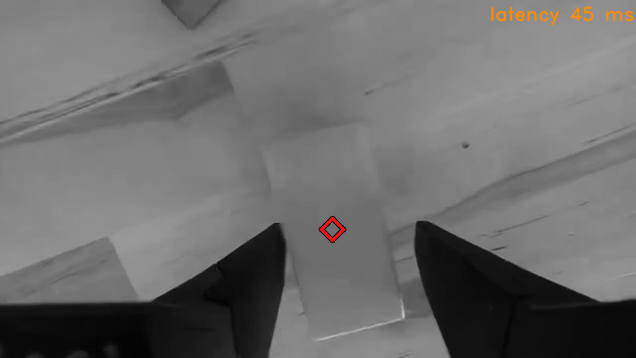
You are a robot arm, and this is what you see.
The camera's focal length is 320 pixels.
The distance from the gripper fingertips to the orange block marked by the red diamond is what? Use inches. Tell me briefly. About 0.6 in.
